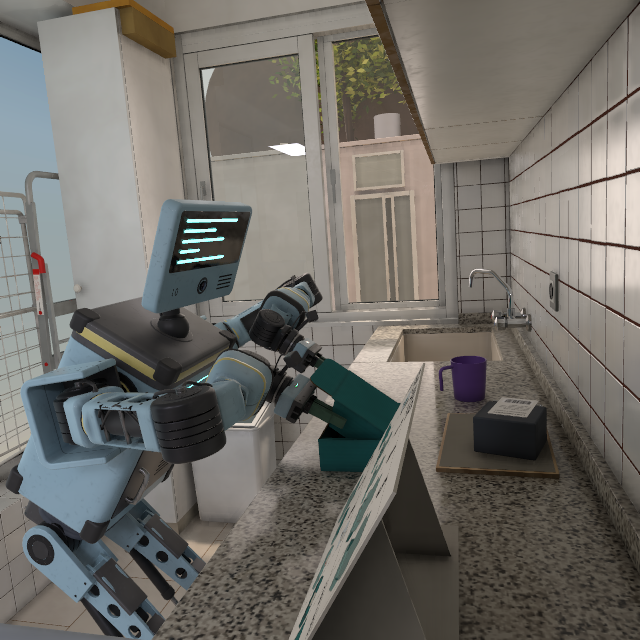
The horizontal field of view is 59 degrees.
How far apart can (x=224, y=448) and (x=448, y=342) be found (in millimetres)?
1159

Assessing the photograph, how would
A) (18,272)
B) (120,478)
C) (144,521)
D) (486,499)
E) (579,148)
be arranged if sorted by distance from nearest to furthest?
1. (486,499)
2. (579,148)
3. (120,478)
4. (144,521)
5. (18,272)

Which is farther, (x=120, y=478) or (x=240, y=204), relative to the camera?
(x=240, y=204)

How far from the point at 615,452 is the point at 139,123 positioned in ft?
7.382

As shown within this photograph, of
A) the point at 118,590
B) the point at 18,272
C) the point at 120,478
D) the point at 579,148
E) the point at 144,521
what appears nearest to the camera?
the point at 579,148

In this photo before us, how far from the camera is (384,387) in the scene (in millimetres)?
1663

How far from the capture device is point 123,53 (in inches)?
91.60

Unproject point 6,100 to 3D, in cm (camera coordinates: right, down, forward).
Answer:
(-139.7, -97.8, 249.2)

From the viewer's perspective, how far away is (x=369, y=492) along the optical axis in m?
0.619

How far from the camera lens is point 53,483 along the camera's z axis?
3.953 ft

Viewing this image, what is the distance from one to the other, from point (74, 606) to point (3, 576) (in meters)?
0.289

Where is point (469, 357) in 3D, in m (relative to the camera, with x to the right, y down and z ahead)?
(0.410, 0.103, 1.533)

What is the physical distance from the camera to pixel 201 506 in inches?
108.17

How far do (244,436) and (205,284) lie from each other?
5.003ft

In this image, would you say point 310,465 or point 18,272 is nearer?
point 310,465

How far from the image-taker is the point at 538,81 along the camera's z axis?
1101mm

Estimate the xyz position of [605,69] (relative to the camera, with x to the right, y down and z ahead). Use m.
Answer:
(0.450, -0.394, 0.881)

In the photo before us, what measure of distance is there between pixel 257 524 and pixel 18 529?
67.67 inches

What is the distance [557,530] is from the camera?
33.29 inches

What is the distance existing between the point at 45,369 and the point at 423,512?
7.089ft

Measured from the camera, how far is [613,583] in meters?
0.716

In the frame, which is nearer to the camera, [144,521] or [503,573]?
[503,573]

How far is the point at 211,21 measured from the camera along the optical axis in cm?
263.8
